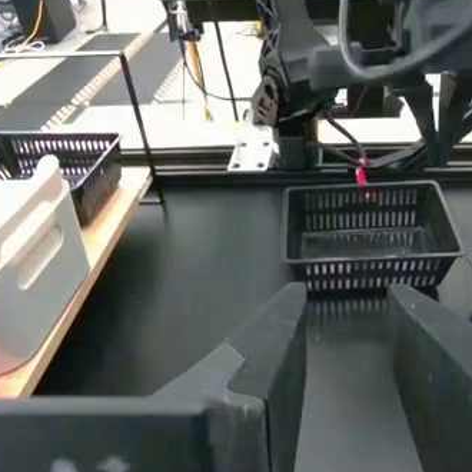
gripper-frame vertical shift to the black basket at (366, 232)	down: 124 mm
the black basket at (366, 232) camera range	493 mm
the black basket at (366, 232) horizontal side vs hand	right
